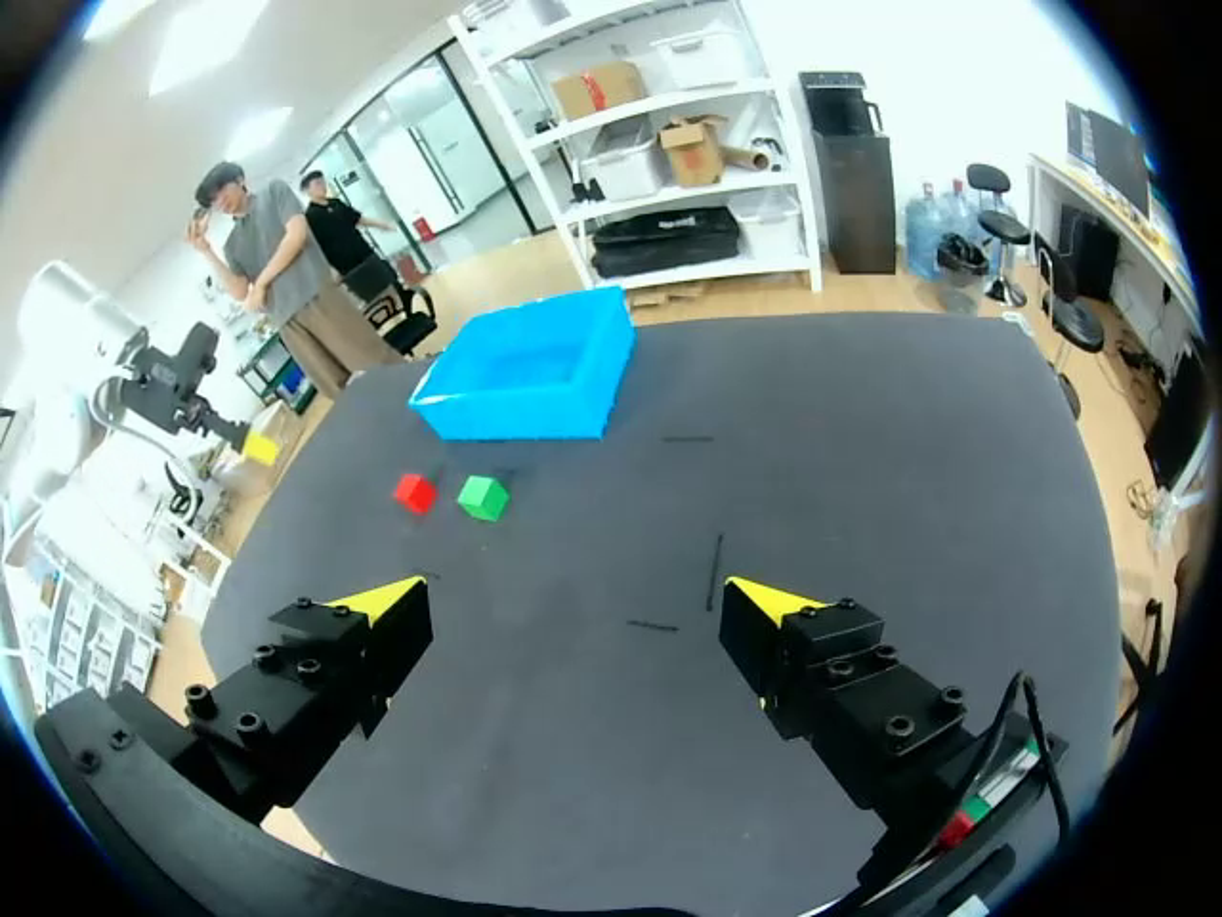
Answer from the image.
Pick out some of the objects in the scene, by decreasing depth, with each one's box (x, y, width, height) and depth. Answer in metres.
black bag: [592, 206, 147, 71], 1.709 m
white metal shelf: [598, 254, 213, 34], 1.574 m
clear plastic storage box: [727, 189, 79, 69], 1.383 m
clear plastic storage box: [580, 117, 88, 84], 1.295 m
white metal shelf: [561, 166, 233, 59], 1.252 m
cardboard box: [661, 117, 65, 70], 1.173 m
blue plastic bin: [409, 287, 227, 154], 0.494 m
red cube: [393, 474, 44, 40], 0.403 m
green cube: [458, 476, 52, 46], 0.355 m

